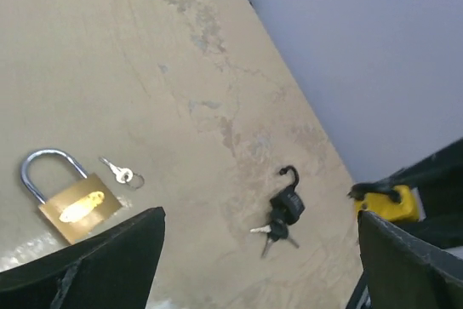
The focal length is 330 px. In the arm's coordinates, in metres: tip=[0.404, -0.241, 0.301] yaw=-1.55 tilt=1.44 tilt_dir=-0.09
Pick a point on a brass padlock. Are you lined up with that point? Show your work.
Brass padlock: pixel (82, 206)
Spot straight below the gripper: (76, 298)
Gap right in the picture ≈ -0.025 m
Gap up in the picture ≈ 0.086 m
Picture right, in the arm's axes = (cos(yaw), sin(yaw)) = (cos(-1.55), sin(-1.55)) = (0.021, -1.000)
Picture up, in the arm's axes = (-sin(yaw), cos(yaw)) = (1.000, 0.021)
Move = gap right × picture right + gap up × picture up = -0.025 × (0.021, -1.000) + 0.086 × (1.000, 0.021) = (0.085, 0.027) m
Goal = tip + move = (0.404, -0.241) + (0.085, 0.027) = (0.489, -0.214) m
Length of the move = √(0.085² + 0.027²) = 0.089 m
Lined up (within 0.02 m)? 0.089 ≥ 0.02, so no
